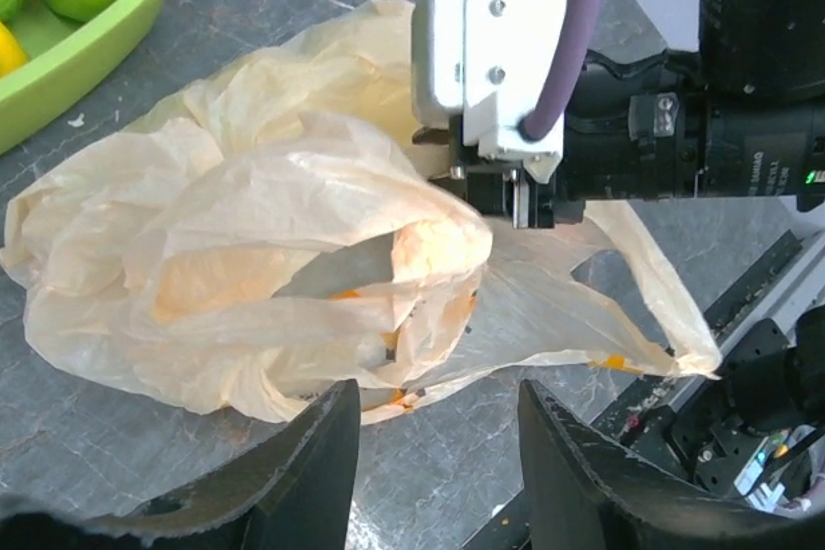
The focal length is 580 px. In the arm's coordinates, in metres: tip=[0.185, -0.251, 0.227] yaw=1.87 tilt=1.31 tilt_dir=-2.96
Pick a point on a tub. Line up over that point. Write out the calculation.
Tub: pixel (4, 121)
Spot straight below the gripper: (287, 493)
Offset right in the picture ~ -0.165 m
Offset up in the picture ~ 0.161 m
Picture right, in the arm's axes = (cos(yaw), sin(yaw)) = (cos(1.87), sin(1.87)) = (-0.295, 0.956)
Picture up, in the arm's axes = (-sin(yaw), cos(yaw)) = (-0.956, -0.295)
Move = offset right * picture right + offset up * picture up = -0.165 * (-0.295, 0.956) + 0.161 * (-0.956, -0.295) = (-0.105, -0.205) m
Goal = tip + move = (0.185, -0.251) + (-0.105, -0.205) = (0.080, -0.456) m
Length of the move = sqrt((-0.105)**2 + (-0.205)**2) = 0.230 m
Lined up to begin with (within 0.02 m)? 0.230 >= 0.02, so no
